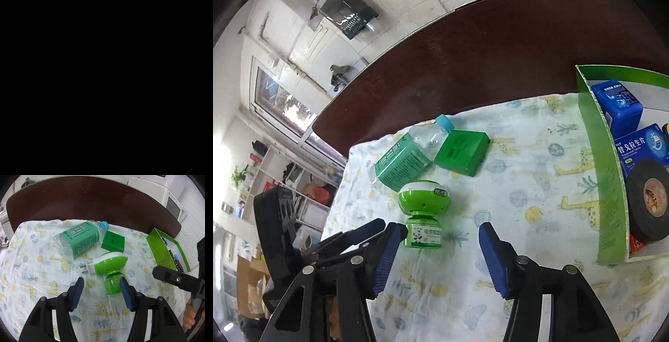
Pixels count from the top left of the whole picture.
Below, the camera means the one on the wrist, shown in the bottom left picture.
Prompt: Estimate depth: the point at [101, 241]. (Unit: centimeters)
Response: Roughly 22.1 centimeters.

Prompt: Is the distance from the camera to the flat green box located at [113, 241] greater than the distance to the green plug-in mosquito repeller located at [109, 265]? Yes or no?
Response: yes

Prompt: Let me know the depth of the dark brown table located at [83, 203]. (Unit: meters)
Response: 0.170 meters.

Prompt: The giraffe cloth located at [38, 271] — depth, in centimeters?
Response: Around 13.2 centimeters.

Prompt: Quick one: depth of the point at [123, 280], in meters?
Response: About 0.104 meters.

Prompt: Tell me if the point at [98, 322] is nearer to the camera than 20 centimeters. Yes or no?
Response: yes

